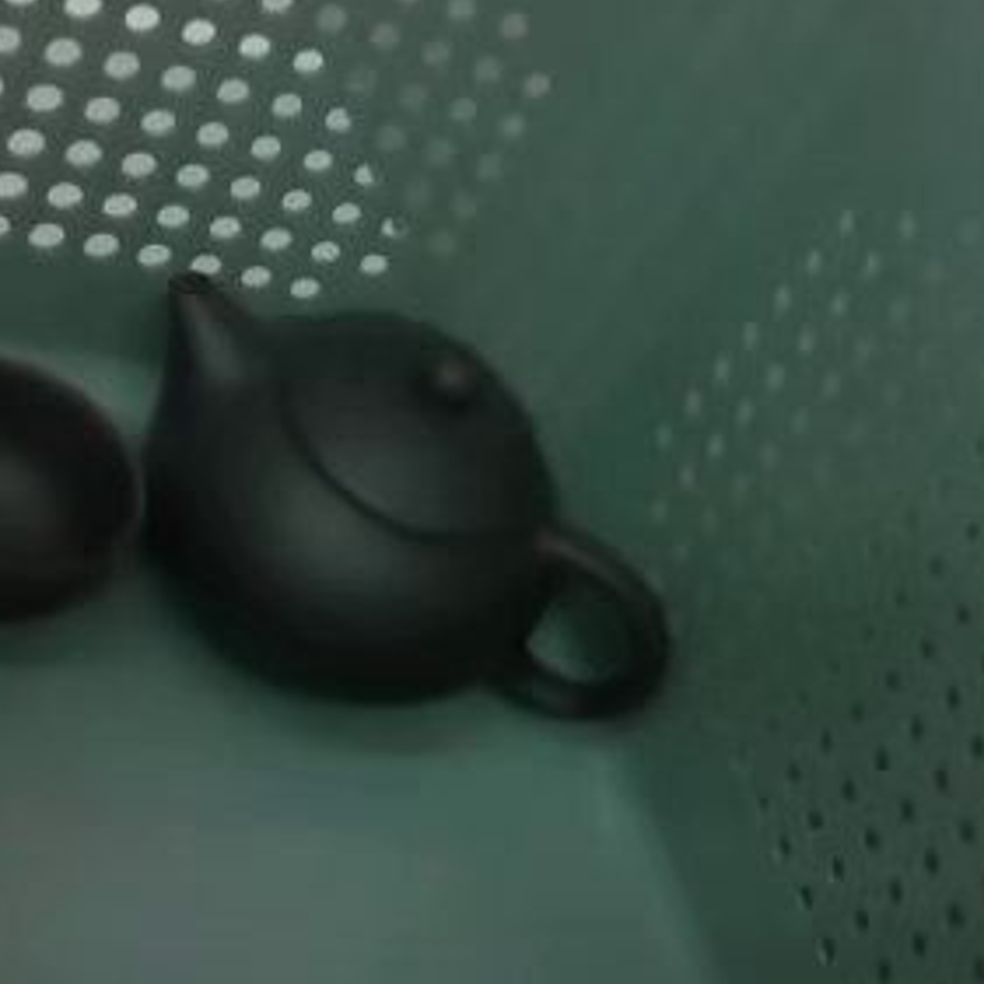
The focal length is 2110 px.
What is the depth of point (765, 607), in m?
0.387
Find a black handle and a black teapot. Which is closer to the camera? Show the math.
Black handle: at (569, 698), depth ≈ 39.9 cm
Black teapot: at (351, 509), depth ≈ 36.1 cm
Comparison: 36.1 < 39.9
Answer: black teapot
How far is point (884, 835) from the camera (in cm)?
36.0
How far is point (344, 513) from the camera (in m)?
0.361
